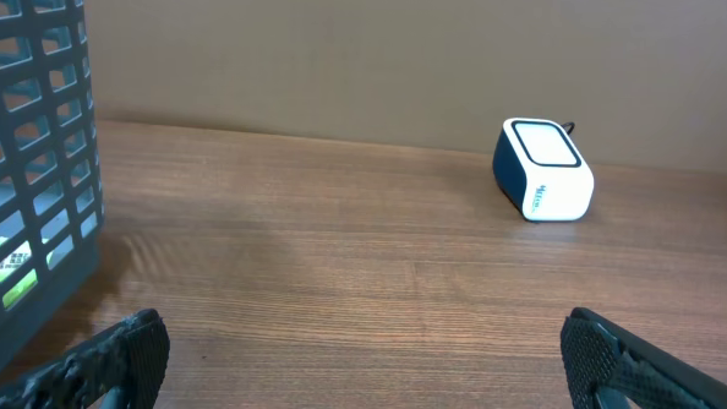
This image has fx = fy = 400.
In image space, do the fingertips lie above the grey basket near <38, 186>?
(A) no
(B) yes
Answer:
(A) no
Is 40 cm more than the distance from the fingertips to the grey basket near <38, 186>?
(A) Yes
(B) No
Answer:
(A) Yes
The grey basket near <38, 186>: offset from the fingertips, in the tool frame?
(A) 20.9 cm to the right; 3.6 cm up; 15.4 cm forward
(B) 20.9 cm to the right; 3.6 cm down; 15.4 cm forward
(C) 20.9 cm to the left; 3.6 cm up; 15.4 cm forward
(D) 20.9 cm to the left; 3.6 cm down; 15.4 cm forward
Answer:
(D) 20.9 cm to the left; 3.6 cm down; 15.4 cm forward
